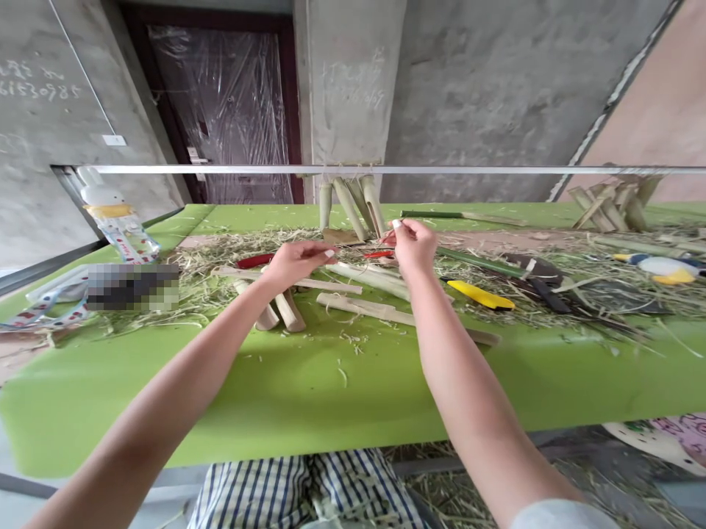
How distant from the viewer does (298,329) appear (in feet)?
1.094

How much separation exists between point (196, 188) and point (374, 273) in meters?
2.198

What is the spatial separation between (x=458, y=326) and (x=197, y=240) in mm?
766

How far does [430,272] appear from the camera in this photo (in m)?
0.322

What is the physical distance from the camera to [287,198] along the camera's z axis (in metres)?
2.053

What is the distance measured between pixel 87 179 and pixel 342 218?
74.4 centimetres

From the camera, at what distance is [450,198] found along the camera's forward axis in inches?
103.53

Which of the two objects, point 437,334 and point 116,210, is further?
point 116,210

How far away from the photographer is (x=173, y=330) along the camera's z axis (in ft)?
1.060

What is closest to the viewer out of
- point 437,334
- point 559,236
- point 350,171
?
point 437,334

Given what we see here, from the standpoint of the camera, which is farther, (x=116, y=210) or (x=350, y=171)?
(x=350, y=171)

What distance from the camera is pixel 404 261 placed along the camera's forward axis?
33.0 centimetres

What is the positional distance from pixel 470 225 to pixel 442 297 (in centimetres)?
81.1

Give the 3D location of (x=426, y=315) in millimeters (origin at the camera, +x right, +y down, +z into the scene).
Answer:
(91, 85, 303)

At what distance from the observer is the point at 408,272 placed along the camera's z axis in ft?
1.074

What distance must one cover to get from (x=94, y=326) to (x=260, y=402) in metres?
0.300

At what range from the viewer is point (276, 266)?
28.8 cm

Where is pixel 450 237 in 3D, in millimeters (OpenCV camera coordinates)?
(330, -121, 830)

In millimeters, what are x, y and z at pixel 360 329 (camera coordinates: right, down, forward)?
(10, 127, 345)

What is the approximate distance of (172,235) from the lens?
0.719 m

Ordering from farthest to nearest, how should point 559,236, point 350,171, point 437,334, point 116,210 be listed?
point 559,236 > point 350,171 > point 116,210 > point 437,334

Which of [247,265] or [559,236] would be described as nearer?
[247,265]

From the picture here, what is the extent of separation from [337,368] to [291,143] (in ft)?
7.075
